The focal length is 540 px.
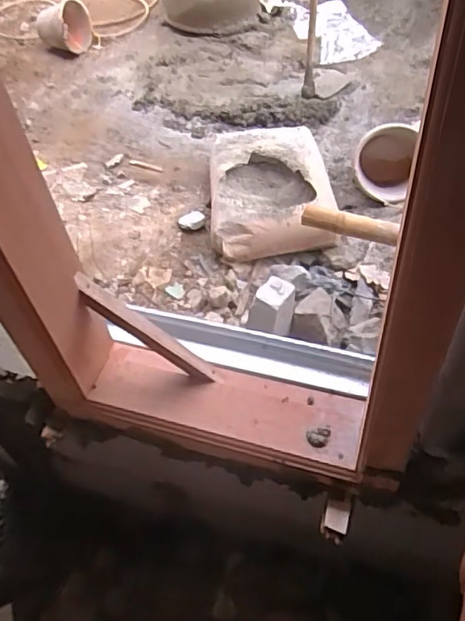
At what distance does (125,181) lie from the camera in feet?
6.861

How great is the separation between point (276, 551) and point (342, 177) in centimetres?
132.9

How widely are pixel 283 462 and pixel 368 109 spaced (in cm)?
198.5

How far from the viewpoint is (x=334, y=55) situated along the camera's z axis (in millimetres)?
2607

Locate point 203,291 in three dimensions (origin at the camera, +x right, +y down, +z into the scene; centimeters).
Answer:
(-8.4, -7.2, 169.9)

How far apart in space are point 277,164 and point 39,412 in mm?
1309

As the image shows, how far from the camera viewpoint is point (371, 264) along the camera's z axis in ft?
5.500

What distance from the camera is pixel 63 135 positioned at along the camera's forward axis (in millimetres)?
2352

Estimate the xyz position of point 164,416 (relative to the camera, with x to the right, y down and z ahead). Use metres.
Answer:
(-0.091, 0.138, 0.815)

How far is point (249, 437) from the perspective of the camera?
2.579 feet

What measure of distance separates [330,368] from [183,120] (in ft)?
6.089

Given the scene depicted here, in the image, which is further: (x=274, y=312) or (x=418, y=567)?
(x=274, y=312)

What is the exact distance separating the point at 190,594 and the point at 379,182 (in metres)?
1.526

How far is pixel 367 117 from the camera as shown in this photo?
90.35 inches

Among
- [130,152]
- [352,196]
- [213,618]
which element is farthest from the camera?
[130,152]

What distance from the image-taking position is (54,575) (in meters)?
1.214

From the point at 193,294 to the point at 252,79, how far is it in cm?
146.8

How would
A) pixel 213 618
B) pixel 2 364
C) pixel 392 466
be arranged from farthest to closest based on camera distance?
pixel 213 618 → pixel 2 364 → pixel 392 466

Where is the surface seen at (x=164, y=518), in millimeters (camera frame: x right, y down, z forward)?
(-138, 427, 1302)

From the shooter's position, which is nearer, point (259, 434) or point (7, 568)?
point (259, 434)

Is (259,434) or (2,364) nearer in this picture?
(259,434)

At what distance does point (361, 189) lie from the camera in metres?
1.947

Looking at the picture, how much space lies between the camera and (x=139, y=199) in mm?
1991
